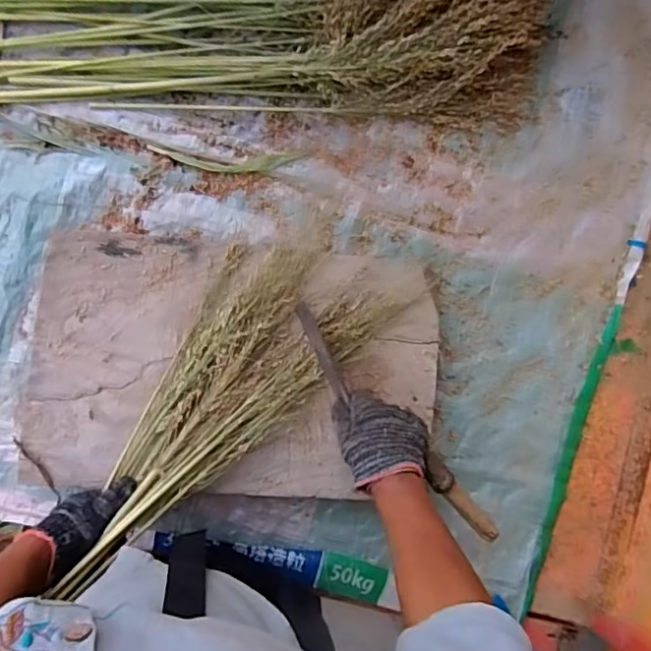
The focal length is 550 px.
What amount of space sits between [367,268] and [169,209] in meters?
0.269

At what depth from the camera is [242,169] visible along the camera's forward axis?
28.84 inches

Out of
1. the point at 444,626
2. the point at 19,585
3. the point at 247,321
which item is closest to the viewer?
the point at 444,626

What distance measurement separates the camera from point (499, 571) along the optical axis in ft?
2.396

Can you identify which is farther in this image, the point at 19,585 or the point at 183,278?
the point at 183,278

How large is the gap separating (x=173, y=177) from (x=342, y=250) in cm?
24.1

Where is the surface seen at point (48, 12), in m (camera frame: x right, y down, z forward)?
(-0.358, -0.405, 0.713)

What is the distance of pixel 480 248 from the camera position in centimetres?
76.2

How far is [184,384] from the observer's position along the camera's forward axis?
641mm

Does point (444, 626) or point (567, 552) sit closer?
point (444, 626)

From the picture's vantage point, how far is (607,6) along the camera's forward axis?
78.6cm

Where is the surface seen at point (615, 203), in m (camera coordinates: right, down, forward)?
(0.406, -0.172, 0.774)

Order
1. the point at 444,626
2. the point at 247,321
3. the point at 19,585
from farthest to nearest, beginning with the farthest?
the point at 247,321 > the point at 19,585 > the point at 444,626

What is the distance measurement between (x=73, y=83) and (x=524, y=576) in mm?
874

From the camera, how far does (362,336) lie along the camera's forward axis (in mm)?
682

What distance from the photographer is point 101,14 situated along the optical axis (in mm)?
720

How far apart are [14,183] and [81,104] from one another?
133 mm

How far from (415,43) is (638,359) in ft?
1.703

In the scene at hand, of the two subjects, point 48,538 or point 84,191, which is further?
point 84,191

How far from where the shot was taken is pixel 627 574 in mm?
721

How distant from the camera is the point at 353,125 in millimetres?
748

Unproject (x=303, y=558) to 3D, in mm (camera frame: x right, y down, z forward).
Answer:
(-28, 294, 698)

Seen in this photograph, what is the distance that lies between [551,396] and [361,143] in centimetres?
43.0
